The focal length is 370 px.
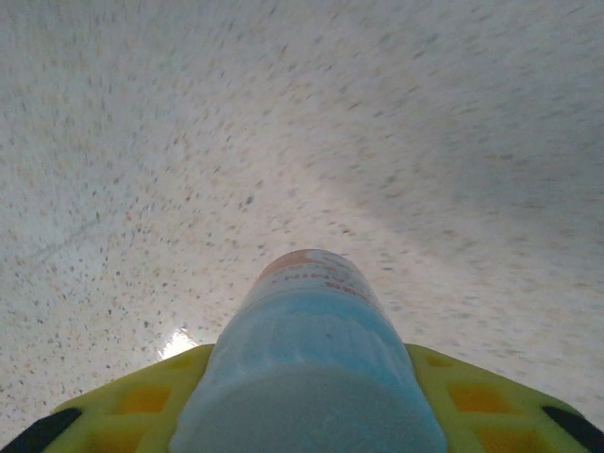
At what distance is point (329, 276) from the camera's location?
0.287 ft

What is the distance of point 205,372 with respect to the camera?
0.075 meters

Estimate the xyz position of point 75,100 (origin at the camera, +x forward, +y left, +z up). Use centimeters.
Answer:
(25.6, 16.0, 9.1)

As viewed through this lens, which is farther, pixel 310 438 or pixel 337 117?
pixel 337 117

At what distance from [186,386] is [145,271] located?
0.187m

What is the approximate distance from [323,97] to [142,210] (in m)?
0.137

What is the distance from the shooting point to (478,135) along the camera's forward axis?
0.204 m

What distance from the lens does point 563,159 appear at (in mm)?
196

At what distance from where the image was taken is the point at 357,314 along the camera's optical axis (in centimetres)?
6.8

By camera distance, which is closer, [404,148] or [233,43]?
[404,148]

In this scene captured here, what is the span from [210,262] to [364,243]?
3.77 inches

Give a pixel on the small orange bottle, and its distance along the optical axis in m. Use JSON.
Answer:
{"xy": [311, 311], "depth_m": 0.066}

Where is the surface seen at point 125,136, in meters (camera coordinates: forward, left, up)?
(0.247, 0.120, 0.063)

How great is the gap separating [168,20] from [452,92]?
18.9 centimetres

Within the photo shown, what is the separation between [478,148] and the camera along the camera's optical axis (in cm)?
20.4

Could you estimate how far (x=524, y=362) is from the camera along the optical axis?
0.195 meters

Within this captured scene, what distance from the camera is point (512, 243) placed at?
19.9cm
